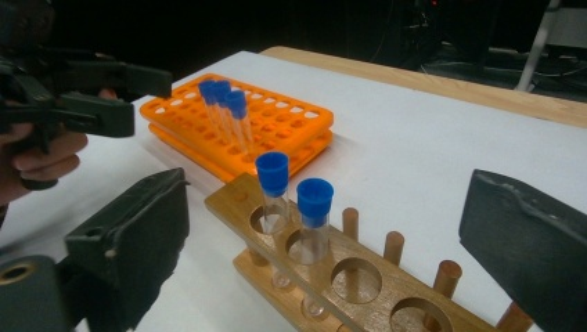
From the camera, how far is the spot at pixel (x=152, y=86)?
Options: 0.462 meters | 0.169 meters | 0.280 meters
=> 0.280 meters
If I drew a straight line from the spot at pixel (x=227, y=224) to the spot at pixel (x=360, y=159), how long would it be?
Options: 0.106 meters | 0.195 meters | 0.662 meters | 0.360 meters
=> 0.195 meters
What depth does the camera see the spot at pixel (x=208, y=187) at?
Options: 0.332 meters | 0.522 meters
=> 0.332 meters
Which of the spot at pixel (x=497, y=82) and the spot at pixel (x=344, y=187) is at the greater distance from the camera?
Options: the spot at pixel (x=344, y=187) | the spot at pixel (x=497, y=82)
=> the spot at pixel (x=497, y=82)
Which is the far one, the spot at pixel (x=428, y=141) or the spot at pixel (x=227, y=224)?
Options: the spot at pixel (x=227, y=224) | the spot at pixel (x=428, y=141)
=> the spot at pixel (x=428, y=141)
